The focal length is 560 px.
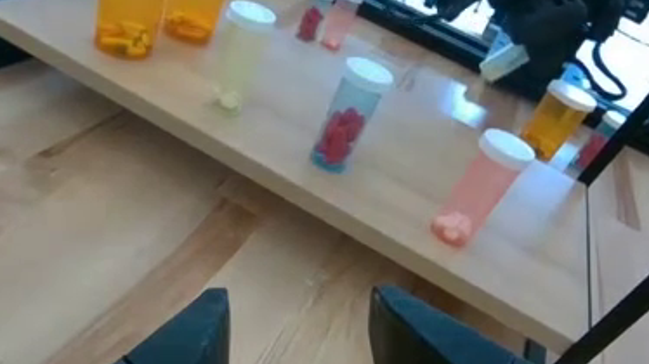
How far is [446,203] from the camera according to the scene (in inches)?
12.65

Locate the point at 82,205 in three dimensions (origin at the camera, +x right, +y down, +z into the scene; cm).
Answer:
(-13.2, 1.3, 29.1)

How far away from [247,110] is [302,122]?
3.7 cm

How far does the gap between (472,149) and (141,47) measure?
9.46 inches

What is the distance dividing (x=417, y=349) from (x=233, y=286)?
216mm

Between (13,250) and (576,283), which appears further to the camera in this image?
(576,283)

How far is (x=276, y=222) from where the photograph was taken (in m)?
0.344

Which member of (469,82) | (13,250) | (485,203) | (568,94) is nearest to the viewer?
(13,250)

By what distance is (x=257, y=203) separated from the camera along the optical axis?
1.152ft

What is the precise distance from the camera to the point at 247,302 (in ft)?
0.928

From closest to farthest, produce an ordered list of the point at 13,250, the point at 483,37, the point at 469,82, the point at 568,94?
the point at 13,250, the point at 568,94, the point at 469,82, the point at 483,37

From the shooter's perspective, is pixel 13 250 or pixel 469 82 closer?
pixel 13 250

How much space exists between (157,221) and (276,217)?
7.6cm

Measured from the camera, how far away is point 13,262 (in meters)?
0.245

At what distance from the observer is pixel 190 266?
287 mm

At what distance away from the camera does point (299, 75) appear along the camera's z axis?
1.367ft

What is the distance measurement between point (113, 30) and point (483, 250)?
0.827ft

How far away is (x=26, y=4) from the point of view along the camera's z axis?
1.154ft

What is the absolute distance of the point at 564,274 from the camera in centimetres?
33.2

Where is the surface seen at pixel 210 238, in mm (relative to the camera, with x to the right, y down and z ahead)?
(-64, 32, 310)

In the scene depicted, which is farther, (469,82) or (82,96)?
(469,82)

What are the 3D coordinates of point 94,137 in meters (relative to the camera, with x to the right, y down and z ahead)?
(-0.146, -0.028, 0.342)

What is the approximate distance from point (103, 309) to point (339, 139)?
154 mm
